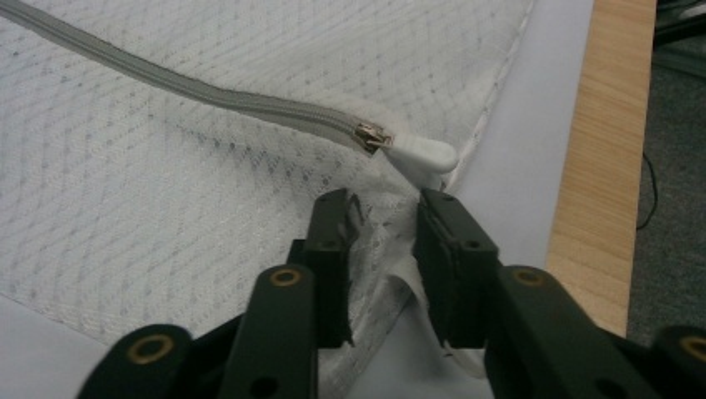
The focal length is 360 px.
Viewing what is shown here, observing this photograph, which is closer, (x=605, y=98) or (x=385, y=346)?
(x=385, y=346)

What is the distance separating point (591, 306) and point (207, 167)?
15.1 cm

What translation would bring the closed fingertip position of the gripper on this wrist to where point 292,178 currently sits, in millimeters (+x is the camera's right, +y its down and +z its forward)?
(-28, -13, 1)

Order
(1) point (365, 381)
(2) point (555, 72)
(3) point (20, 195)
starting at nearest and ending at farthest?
(1) point (365, 381) < (3) point (20, 195) < (2) point (555, 72)

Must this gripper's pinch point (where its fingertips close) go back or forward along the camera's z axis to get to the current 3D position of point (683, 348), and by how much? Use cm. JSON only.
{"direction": "back", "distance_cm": 5.7}

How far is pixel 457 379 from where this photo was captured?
0.321ft

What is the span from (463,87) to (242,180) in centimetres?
9.6

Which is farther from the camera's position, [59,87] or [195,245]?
[59,87]

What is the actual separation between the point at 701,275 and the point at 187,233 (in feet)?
3.56

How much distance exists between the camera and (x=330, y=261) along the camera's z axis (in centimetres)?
7.2

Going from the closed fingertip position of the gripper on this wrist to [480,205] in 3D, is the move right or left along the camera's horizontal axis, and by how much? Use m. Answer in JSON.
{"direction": "right", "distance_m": 0.039}

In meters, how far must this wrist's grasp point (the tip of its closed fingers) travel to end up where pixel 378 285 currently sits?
0.02

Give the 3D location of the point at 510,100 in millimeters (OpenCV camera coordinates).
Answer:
(69, -43, 158)

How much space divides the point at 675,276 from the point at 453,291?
1017mm

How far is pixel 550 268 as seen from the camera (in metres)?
0.14

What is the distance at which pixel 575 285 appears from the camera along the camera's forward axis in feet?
0.44

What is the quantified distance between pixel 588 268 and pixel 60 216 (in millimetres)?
195

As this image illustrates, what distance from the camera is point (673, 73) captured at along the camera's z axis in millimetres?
1036

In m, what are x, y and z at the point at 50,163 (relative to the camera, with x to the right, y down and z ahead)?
(-0.113, -0.013, 0.135)

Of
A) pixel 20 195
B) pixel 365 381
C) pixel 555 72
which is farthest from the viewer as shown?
pixel 555 72

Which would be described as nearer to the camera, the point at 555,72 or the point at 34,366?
the point at 34,366

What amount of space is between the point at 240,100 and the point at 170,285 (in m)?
0.07

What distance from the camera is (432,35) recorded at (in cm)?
15.6

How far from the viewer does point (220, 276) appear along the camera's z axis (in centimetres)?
10.3

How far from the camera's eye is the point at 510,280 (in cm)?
6.6

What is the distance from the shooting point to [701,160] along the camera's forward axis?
0.92 metres

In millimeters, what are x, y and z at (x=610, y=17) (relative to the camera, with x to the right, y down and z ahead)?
(139, -98, 194)
